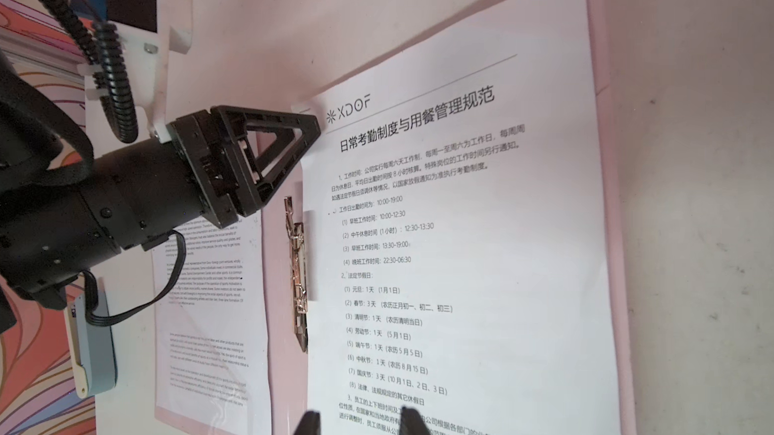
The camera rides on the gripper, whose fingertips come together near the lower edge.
In gripper-forward terms, how far away is the silver clip at (295,228) from the tips, in centimetres? No need to be exact. 21 cm
Check whether the silver clip at (295,228) lies right of the TCP. no
